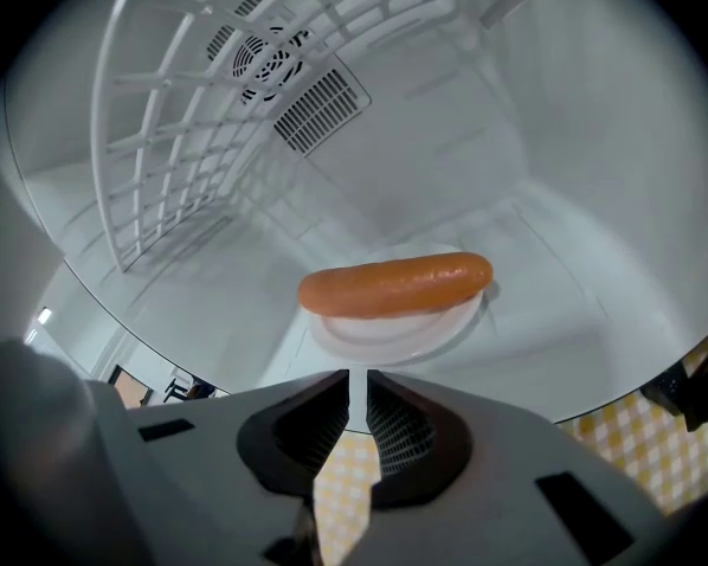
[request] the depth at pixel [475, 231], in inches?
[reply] Estimated at 5.6 in.
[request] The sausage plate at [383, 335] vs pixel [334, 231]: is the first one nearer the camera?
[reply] Yes
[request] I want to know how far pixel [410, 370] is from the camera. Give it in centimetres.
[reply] Approximately 10.3 cm.
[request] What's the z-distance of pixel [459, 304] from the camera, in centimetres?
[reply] Around 10.8 cm.
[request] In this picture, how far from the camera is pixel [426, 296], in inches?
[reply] That's 4.4 in.
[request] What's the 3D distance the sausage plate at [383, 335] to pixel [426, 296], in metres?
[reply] Roughly 0.047 m.
